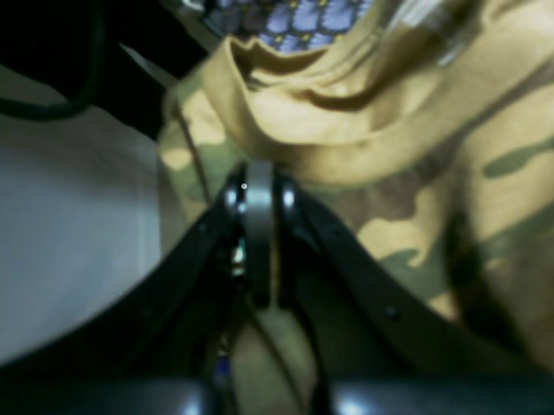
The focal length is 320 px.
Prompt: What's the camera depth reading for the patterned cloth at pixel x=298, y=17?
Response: Close to 23.1 centimeters.

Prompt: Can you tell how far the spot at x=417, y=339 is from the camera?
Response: The spot at x=417, y=339 sits about 5.3 centimeters away.

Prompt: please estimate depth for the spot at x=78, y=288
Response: Its depth is about 110.1 centimeters.

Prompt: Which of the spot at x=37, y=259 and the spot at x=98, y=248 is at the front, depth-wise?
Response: That would be the spot at x=37, y=259.

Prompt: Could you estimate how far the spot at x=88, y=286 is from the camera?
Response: Approximately 112.8 centimeters.

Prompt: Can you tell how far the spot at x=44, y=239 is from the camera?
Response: The depth is 107.1 centimeters.

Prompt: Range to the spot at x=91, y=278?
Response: Approximately 114.5 centimeters.

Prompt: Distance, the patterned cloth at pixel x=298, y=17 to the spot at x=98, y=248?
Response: Close to 124.1 centimeters.

